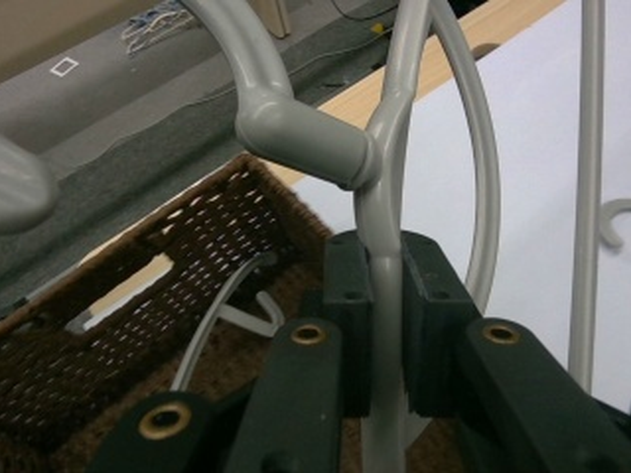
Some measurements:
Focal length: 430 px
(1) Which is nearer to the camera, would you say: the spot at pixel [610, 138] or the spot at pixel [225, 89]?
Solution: the spot at pixel [610, 138]
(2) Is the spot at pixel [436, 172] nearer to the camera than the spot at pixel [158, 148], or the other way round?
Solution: the spot at pixel [436, 172]
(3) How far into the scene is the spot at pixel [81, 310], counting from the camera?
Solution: 288 mm
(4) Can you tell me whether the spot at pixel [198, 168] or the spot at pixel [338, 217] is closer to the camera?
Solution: the spot at pixel [338, 217]
